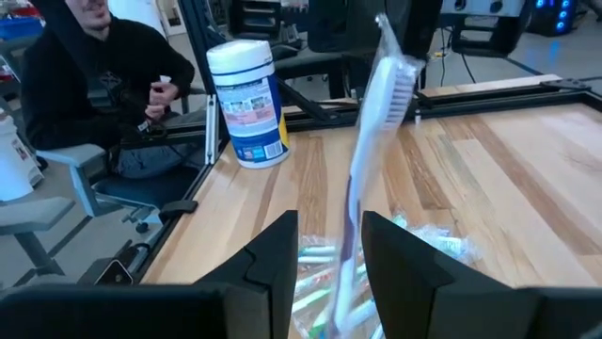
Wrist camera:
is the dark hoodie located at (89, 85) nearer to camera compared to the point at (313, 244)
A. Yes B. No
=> B. No
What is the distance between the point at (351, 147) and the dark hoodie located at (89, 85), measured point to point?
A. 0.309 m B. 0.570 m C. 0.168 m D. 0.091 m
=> B. 0.570 m
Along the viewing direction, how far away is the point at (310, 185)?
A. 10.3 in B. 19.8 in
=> B. 19.8 in
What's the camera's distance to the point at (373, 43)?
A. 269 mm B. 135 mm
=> B. 135 mm
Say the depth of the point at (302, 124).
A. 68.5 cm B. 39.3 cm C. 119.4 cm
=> A. 68.5 cm
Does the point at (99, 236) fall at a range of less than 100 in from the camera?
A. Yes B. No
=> A. Yes
